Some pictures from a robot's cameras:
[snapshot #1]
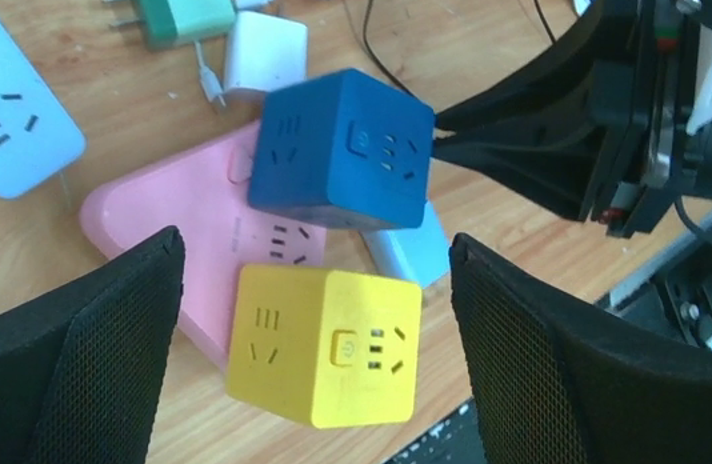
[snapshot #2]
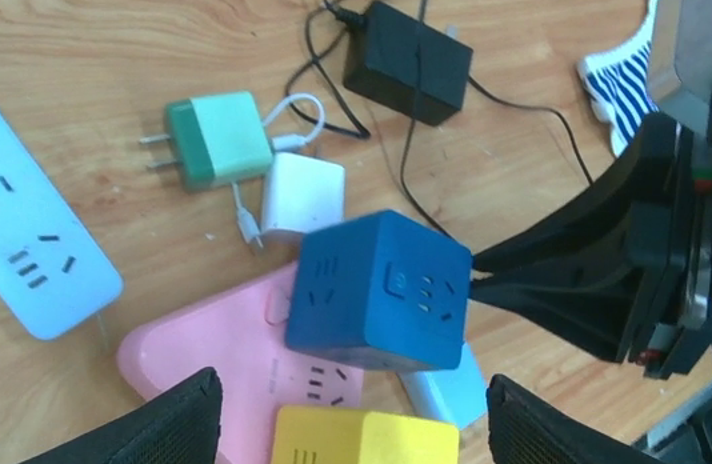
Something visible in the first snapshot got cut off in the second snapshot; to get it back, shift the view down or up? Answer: down
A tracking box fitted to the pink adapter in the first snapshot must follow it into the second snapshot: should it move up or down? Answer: down
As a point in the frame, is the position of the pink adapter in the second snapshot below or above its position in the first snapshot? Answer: below
